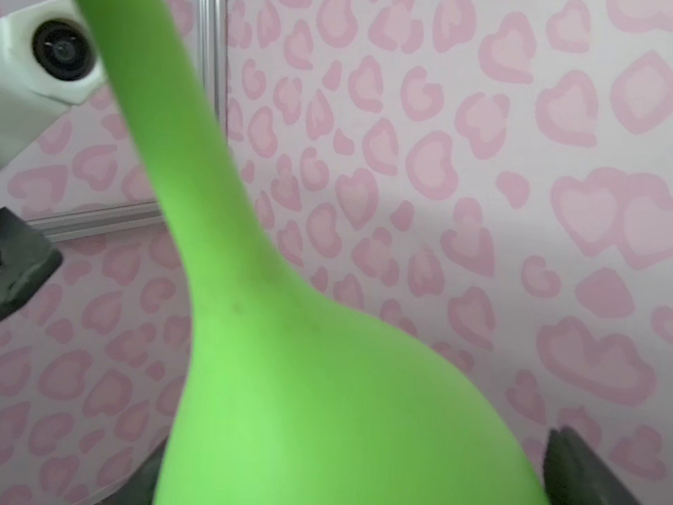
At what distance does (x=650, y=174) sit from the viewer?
363 millimetres

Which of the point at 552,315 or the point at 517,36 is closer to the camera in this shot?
the point at 517,36

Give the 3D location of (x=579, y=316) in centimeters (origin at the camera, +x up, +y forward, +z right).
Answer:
(-5.4, 42.8, 22.9)

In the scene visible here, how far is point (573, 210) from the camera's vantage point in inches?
16.19

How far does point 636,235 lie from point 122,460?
829mm

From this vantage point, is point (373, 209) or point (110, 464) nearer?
point (373, 209)

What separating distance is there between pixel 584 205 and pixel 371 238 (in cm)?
25.8

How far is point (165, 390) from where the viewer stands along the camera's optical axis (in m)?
0.86

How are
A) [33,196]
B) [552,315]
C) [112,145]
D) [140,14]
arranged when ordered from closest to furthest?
[140,14], [552,315], [33,196], [112,145]

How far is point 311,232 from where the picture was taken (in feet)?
2.18

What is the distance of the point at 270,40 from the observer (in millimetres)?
646

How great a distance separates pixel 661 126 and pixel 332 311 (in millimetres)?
405

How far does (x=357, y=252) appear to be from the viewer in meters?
0.61

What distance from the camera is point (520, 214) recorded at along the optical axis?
44.7 centimetres

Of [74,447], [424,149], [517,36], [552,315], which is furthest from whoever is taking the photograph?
[74,447]

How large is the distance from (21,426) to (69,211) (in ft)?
0.95

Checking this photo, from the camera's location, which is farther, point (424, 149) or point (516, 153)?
point (424, 149)

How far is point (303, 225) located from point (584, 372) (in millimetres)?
395

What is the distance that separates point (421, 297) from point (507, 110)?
22.5 centimetres

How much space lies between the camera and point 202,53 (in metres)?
0.71

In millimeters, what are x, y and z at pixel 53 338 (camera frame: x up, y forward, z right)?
(-109, 703, -399)

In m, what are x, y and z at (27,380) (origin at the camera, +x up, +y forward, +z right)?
(-0.160, 0.694, -0.426)

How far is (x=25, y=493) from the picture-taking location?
2.422 ft
